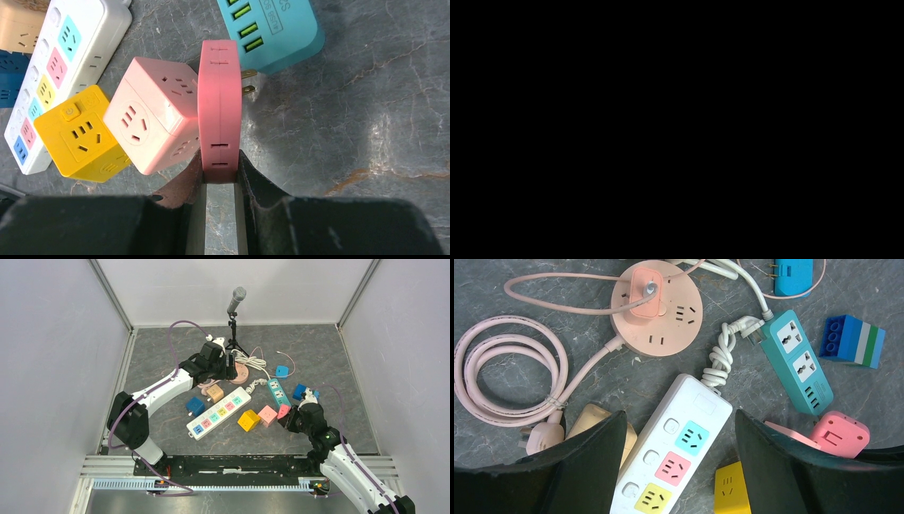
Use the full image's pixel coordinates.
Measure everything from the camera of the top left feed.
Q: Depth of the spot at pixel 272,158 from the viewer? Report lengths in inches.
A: 7 inches.
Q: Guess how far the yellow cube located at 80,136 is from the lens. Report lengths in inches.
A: Around 7 inches.
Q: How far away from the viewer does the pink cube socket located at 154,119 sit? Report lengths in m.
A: Maybe 0.14 metres.
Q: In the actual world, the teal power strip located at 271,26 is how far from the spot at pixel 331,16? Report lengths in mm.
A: About 43 millimetres, straight-line.
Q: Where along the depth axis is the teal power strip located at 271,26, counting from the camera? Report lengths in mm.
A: 129 millimetres, roughly.
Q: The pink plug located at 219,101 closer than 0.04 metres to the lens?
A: no
